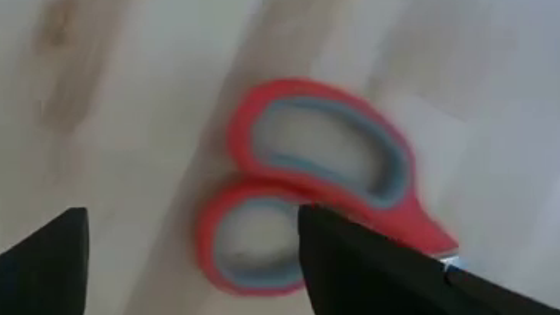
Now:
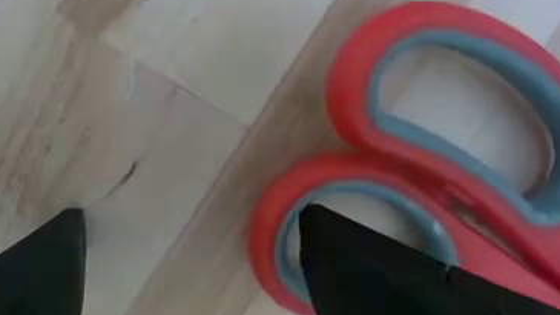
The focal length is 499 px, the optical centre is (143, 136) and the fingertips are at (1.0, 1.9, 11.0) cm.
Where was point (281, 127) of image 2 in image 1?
[206, 169]
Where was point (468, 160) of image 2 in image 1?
[330, 175]
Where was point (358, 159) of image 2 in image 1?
[260, 183]
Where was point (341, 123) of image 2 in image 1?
[242, 161]
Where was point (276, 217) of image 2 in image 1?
[212, 228]
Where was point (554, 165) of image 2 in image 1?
[384, 170]
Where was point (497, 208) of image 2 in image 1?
[353, 201]
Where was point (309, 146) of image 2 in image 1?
[227, 178]
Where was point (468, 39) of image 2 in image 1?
[311, 98]
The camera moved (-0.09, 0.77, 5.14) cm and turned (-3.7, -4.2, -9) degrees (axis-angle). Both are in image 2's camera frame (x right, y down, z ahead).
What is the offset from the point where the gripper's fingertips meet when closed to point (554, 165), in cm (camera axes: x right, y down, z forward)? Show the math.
In image 1: (384, 170)
Lens distortion: small
Corrected for the turn = (384, 170) rotated by (3.7, 4.2, 9) degrees = (423, 180)
Shift in x = 423 - 554 = -131 px
Pixels from centre = 423 - 143 = 280 px
Depth = (focal length * move right - pixels from centre * move ahead) / shift = (499 * (-0.09) - 280 * 5.14) / (-131) = (-44.91 - 1439.2) / (-131) = -1484.11 / (-131) = 11.3 cm
Right of the camera = (x - centre x) * depth / focal length = (554 - 143) * 11.3 / 499 = 9.3 cm
Down from the camera = (y - centre y) * depth / focal length = (165 - 136) * 11.3 / 499 = 0.7 cm
From the fingertips = (right, down, depth) - fingertips = (9.3, 0.7, 11.3) - (1.0, 1.9, 11.0) = (8.3, -1.2, 0.3) cm
Is that point where the fingertips would close? no
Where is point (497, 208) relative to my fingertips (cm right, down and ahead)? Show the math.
In image 1: (353, 201)
Lens distortion: small
Corrected for the turn = (353, 201) rotated by (3.7, 4.2, 9) degrees = (385, 206)
Shift in x = 385 - 497 = -112 px
Pixels from centre = 385 - 143 = 242 px
Depth = (focal length * move right - pixels from centre * move ahead) / shift = (499 * (-0.09) - 242 * 5.14) / (-112) = (-44.91 - 1243.88) / (-112) = -1288.79 / (-112) = 11.5 cm
Right of the camera = (x - centre x) * depth / focal length = (497 - 143) * 11.5 / 499 = 8.2 cm
Down from the camera = (y - centre y) * depth / focal length = (208 - 136) * 11.5 / 499 = 1.7 cm
From the fingertips = (right, down, depth) - fingertips = (8.2, 1.7, 11.5) - (1.0, 1.9, 11.0) = (7.2, -0.2, 0.5) cm
Is that point where the fingertips would close? no
